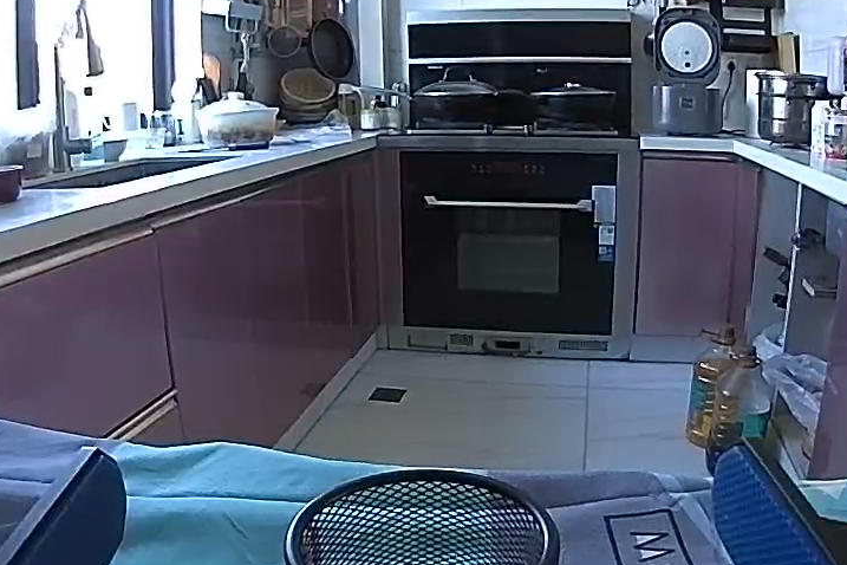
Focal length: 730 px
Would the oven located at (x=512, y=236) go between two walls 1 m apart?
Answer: Yep.
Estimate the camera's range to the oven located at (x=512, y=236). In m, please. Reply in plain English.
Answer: The distance between the camera and the oven located at (x=512, y=236) comes out to 2.39 m.
